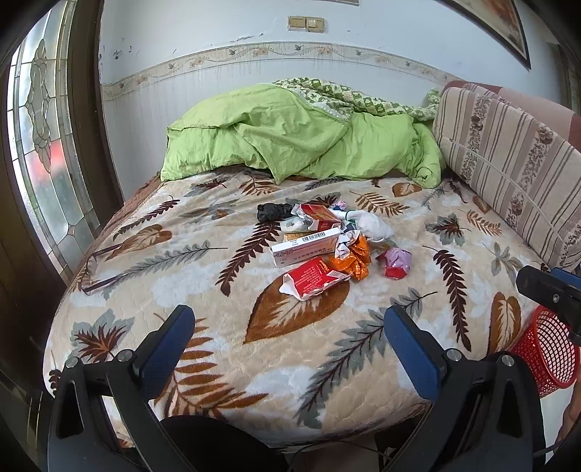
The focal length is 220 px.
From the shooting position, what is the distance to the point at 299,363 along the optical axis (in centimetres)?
23.1

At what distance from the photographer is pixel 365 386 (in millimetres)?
206

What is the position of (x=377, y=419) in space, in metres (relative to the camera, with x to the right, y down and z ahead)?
(0.104, 0.210, 0.186)

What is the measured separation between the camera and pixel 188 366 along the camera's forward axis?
0.22 m

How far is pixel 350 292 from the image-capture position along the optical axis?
318 mm

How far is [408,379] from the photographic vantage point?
0.20 meters

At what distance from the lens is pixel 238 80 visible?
799 mm

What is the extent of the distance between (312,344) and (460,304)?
0.822 feet

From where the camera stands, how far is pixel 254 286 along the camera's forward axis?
13.04 inches

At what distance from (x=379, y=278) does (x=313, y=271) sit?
0.11m

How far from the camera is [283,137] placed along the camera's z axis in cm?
63.6

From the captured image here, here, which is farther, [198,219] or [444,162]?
[444,162]

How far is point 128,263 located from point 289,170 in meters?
0.52

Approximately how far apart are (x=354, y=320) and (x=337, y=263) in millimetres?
96

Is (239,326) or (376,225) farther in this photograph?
(376,225)

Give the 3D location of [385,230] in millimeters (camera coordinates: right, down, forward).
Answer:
(162, -20, 355)

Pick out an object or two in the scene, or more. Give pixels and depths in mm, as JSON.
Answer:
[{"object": "leaf-patterned bed", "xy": [225, 363], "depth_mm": 226}]

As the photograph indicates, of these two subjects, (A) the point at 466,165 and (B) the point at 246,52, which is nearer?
(A) the point at 466,165
